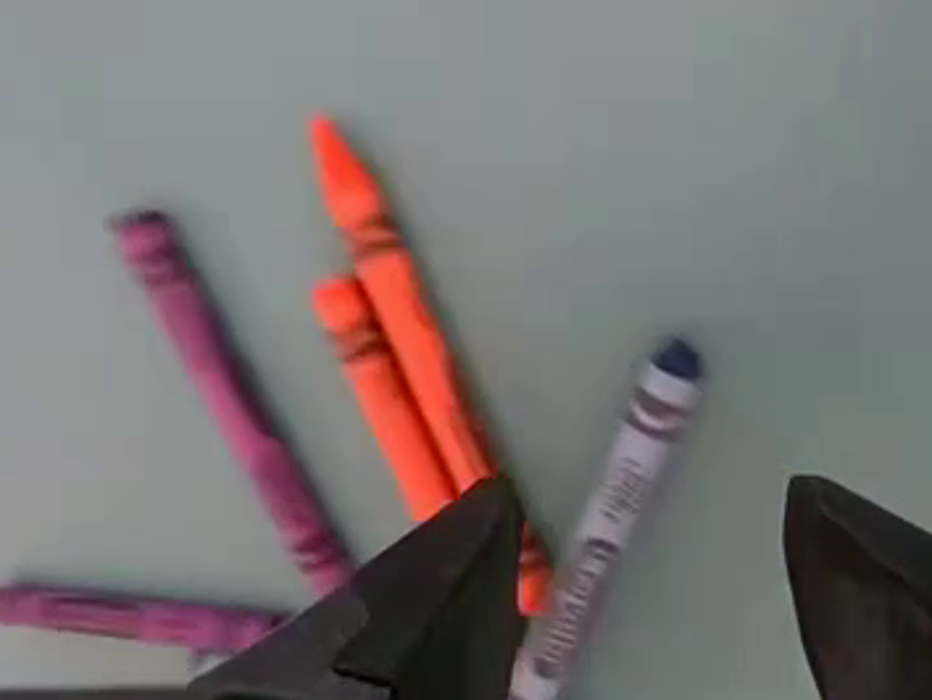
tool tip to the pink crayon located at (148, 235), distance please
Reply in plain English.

Straight-line range from the fingertips to the pink crayon located at (148, 235): 10.3 centimetres.

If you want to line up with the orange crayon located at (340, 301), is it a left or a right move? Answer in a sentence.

From the hand's current position, the orange crayon located at (340, 301) is to the left.

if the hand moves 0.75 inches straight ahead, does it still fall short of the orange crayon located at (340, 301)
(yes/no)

Yes.

